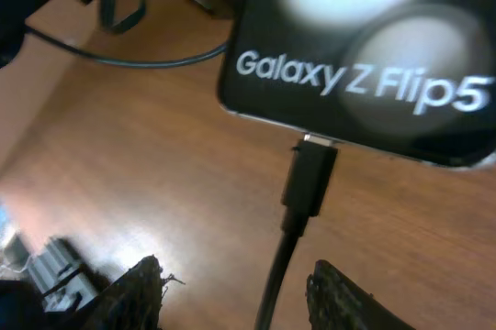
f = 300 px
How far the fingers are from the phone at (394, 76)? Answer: From the end effector fingertips to the phone at (394, 76) it is 7.1 cm.
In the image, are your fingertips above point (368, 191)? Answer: No.
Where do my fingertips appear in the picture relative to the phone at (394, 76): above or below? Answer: In the picture, the fingertips are below the phone at (394, 76).
